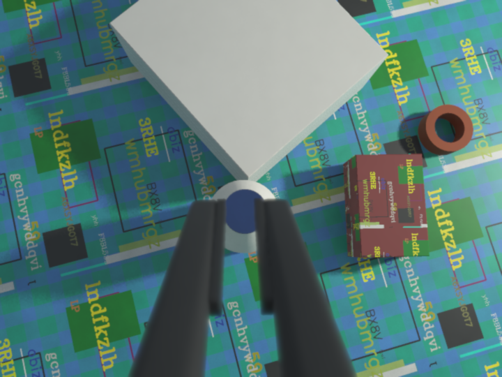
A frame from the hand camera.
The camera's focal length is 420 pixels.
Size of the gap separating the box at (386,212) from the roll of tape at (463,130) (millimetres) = 31
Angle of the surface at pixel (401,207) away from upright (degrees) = 90
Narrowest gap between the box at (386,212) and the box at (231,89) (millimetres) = 47
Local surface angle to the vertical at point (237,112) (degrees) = 90
